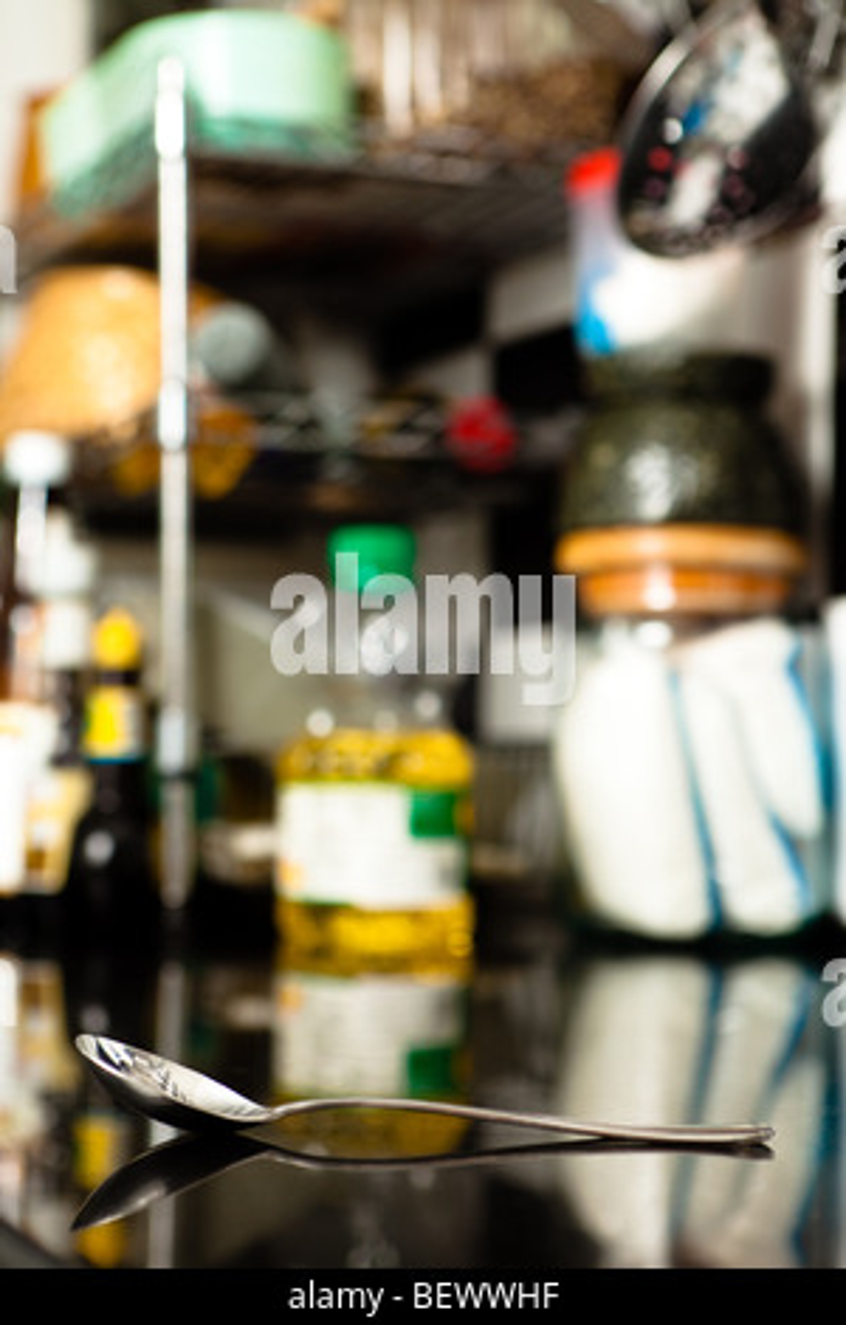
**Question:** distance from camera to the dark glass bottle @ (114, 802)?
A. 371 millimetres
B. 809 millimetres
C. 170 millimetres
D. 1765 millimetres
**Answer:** D

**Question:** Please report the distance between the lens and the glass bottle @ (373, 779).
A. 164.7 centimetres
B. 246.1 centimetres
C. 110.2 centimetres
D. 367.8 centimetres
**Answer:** A

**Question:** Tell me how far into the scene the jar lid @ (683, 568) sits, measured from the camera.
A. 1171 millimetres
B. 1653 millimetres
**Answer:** B

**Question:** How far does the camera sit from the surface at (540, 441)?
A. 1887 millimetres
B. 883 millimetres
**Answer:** A

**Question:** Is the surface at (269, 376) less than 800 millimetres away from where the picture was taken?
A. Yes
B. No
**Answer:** B

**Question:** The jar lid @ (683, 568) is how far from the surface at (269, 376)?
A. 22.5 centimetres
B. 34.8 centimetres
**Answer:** B

